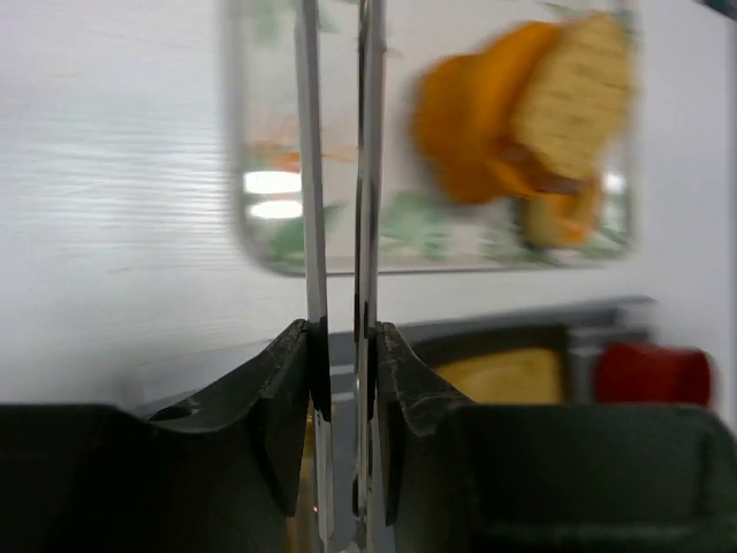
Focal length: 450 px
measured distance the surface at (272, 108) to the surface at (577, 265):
34 centimeters.
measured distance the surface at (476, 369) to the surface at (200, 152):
27 centimeters.
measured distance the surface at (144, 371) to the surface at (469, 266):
26 centimeters.
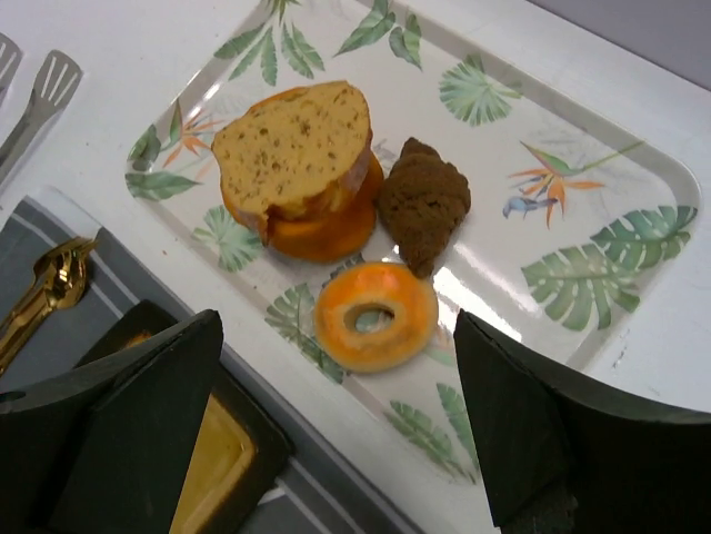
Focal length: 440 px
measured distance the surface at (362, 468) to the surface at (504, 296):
18 centimeters.
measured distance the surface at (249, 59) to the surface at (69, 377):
44 centimeters.
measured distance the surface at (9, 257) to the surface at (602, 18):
61 centimeters.
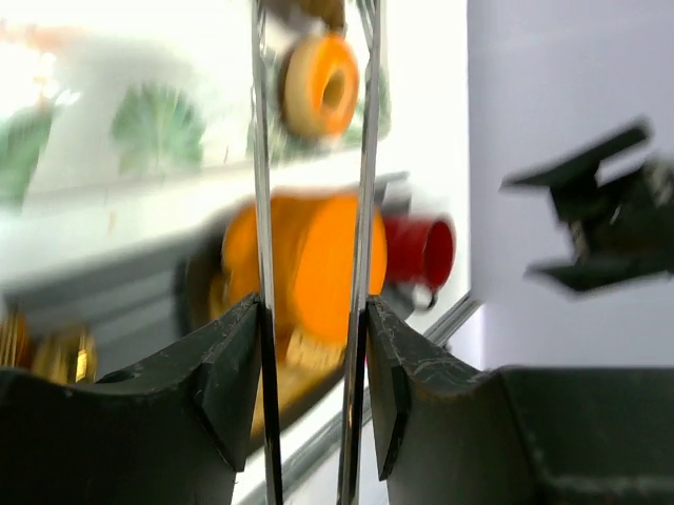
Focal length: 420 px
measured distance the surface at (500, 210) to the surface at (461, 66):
28 centimeters.
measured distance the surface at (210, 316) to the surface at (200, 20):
22 centimeters.
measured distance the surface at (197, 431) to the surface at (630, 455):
8 centimeters.
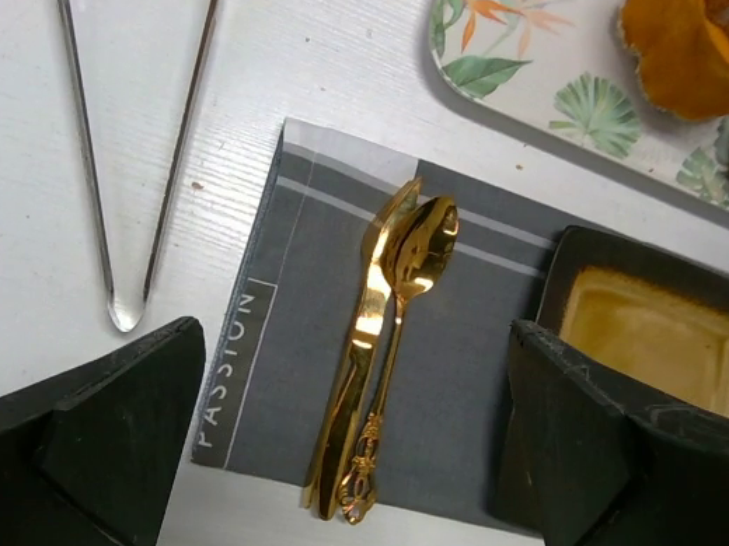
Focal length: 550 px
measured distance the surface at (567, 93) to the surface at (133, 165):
30 centimeters.
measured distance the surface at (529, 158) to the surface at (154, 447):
33 centimeters.
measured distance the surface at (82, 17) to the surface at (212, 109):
9 centimeters.
